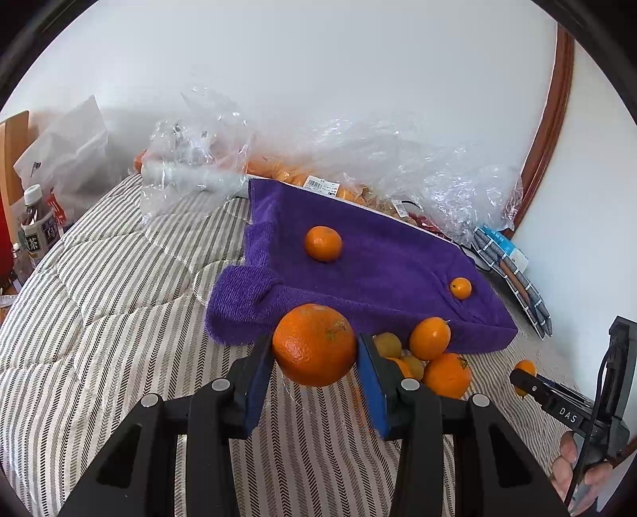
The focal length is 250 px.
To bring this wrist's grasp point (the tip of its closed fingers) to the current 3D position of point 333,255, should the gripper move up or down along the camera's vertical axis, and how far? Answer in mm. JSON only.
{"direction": "up", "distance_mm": 56}

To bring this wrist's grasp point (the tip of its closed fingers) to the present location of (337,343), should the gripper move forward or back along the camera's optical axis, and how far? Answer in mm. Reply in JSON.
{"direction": "back", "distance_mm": 27}

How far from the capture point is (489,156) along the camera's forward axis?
0.462 m

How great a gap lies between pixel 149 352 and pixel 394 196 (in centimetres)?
43.4

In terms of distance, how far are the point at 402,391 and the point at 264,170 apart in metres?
0.398

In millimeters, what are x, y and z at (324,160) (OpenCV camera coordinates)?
(19, -213, 417)

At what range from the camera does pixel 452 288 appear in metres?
0.299

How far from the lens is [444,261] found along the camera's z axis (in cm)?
36.2

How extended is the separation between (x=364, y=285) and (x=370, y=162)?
0.990 ft

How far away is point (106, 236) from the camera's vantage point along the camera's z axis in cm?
18.1

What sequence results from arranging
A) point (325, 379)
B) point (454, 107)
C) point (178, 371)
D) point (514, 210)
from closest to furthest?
1. point (325, 379)
2. point (178, 371)
3. point (514, 210)
4. point (454, 107)

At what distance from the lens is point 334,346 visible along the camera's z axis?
0.103m

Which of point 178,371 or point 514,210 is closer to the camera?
point 178,371

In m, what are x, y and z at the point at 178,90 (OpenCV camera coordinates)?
(-0.259, -0.357, 0.311)

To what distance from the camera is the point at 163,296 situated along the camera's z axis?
0.162 metres

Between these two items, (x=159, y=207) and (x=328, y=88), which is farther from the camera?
(x=328, y=88)

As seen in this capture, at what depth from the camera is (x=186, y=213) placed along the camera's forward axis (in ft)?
0.838

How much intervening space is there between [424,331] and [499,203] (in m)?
0.360

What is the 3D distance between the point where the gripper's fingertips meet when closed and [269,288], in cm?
4.5

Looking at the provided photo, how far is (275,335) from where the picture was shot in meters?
0.110

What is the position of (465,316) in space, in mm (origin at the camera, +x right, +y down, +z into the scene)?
(193, 51, 268)

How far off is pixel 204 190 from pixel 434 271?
32.5 centimetres

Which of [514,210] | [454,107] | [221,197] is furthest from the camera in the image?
[454,107]

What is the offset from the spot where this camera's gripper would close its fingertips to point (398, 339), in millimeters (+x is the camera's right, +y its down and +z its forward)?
(66, 15, 48)

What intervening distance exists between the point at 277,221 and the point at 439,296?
22.1 centimetres

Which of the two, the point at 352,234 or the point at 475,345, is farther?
the point at 352,234

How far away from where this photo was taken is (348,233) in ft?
1.071
